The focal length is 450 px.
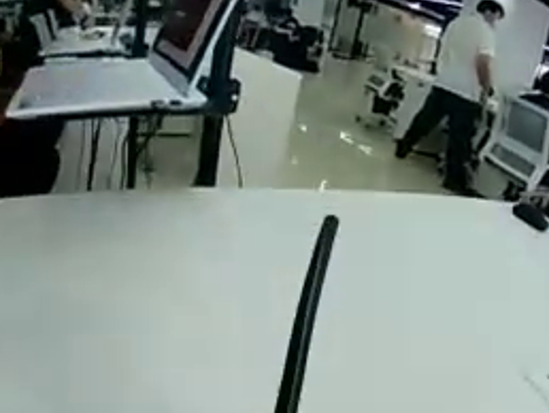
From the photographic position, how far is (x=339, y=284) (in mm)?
521

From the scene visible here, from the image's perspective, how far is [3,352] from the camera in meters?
0.325

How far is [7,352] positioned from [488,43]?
3.541m

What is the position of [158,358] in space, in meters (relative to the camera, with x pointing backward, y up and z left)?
(-0.361, -0.129, 0.101)

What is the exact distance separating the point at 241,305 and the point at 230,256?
0.091 meters

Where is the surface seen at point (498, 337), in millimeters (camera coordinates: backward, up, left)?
(-486, -150, -279)

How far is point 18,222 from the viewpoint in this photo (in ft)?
1.690

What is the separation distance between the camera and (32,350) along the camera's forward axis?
33.5 cm

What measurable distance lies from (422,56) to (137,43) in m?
4.776

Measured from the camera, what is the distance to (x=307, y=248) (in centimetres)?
58.3

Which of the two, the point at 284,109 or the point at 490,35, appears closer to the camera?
the point at 284,109

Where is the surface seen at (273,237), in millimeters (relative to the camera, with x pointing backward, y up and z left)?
(-593, -41, 1)

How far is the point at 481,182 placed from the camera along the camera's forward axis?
10.775ft

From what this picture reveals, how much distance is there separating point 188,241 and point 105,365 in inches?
8.86

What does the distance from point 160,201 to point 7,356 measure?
339mm

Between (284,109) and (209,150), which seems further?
(284,109)

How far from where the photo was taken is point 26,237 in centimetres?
49.0

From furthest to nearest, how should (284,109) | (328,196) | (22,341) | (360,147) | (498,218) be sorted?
1. (360,147)
2. (284,109)
3. (498,218)
4. (328,196)
5. (22,341)

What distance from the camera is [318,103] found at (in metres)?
4.991

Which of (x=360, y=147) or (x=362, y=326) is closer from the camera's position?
(x=362, y=326)

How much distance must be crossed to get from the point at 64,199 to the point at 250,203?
273mm

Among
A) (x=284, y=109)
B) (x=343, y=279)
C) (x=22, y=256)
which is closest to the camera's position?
(x=22, y=256)

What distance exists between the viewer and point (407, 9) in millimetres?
5279
